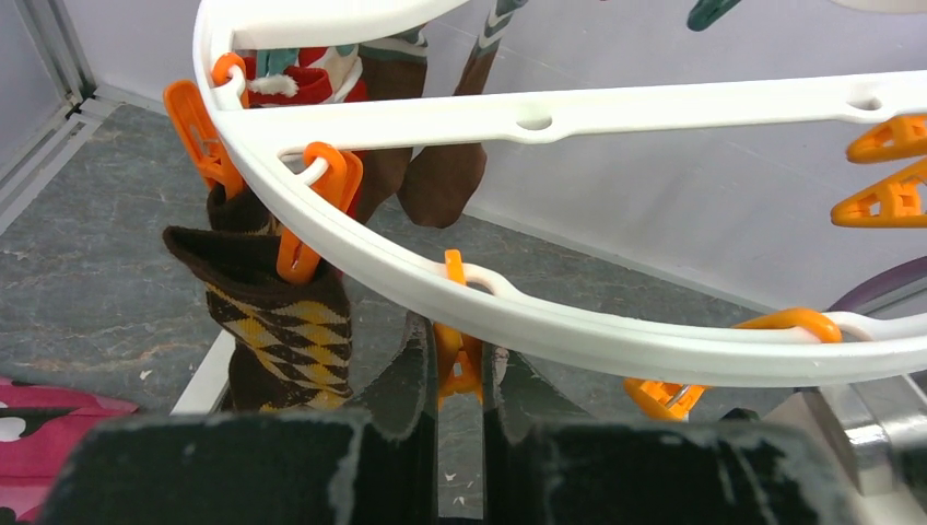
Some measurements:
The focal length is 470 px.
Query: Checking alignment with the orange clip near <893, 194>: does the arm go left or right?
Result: Looks like right.
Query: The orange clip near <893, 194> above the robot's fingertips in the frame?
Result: Yes.
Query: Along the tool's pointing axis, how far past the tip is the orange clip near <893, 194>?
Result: 63 mm from the fingertips.
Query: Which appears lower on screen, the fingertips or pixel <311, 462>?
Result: Pixel <311, 462> is lower in the photo.
